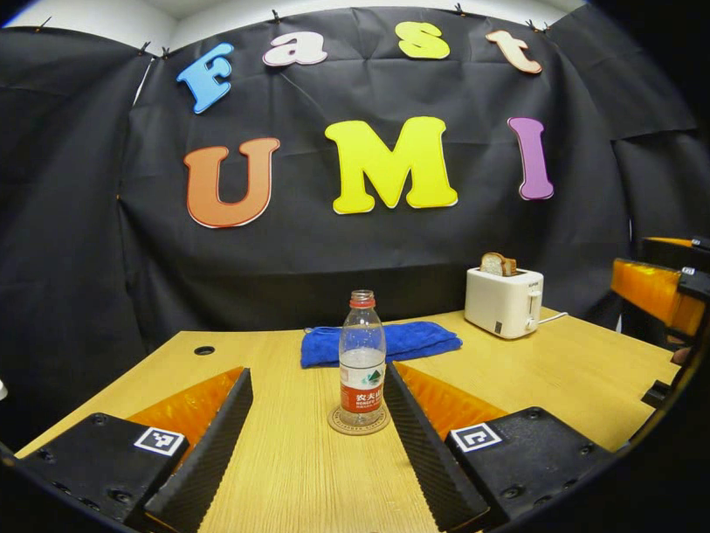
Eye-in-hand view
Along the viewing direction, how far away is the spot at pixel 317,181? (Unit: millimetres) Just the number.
623
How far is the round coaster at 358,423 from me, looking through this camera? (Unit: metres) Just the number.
0.279
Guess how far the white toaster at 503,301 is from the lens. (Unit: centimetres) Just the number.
50.8
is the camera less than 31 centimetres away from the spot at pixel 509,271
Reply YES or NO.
NO
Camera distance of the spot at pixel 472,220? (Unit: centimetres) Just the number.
64.7
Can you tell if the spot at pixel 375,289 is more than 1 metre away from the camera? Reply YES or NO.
NO
